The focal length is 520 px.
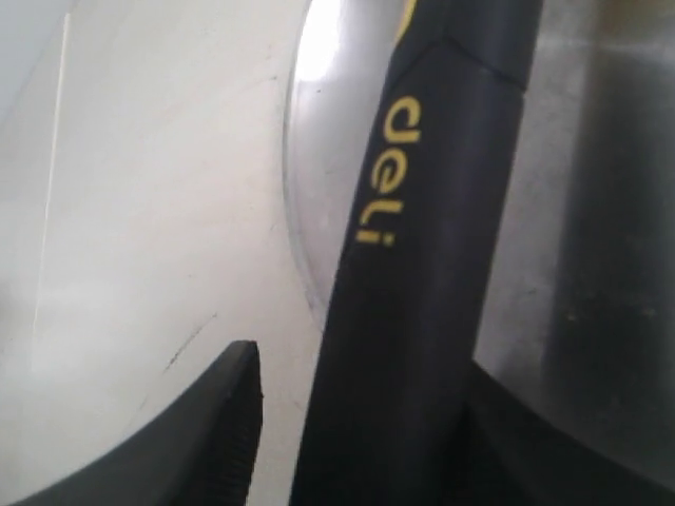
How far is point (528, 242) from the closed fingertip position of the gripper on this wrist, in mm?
56

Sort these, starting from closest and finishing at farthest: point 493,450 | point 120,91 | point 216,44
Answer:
point 493,450 < point 216,44 < point 120,91

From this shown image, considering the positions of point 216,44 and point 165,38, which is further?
point 165,38

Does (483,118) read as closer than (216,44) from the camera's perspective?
Yes

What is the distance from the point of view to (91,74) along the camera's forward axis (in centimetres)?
48.9

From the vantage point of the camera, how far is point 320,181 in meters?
0.189

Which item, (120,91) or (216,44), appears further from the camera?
(120,91)

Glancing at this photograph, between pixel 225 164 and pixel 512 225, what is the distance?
17.0 centimetres

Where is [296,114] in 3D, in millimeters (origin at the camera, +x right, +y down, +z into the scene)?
(-15, -46, 202)

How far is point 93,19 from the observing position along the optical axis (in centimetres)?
50.5

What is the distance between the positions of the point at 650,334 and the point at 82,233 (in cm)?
44.7

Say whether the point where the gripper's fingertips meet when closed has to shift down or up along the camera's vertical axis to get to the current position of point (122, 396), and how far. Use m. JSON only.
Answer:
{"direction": "down", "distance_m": 0.072}

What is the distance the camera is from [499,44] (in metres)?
0.085

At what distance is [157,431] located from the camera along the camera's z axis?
0.261 feet

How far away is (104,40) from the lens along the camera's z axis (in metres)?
0.467

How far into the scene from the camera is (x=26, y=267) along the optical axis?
0.616 m

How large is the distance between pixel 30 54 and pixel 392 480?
2.664ft

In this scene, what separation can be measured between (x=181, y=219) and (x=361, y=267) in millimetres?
230

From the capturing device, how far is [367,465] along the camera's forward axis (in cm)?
8.1

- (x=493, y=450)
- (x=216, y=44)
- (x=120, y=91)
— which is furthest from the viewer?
(x=120, y=91)

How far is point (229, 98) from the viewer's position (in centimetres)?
27.0

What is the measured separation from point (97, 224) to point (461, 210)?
399 millimetres

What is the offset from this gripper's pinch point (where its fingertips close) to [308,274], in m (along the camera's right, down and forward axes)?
(-0.012, -0.017, 0.080)

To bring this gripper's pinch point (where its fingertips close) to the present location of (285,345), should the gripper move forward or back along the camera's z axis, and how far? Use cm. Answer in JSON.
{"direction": "forward", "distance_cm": 8.8}

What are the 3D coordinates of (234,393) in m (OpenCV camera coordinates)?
(-0.018, 0.029, 0.093)

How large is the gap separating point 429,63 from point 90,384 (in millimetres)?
388

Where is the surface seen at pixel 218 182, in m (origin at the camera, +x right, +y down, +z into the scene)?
(-0.060, -0.025, 0.268)
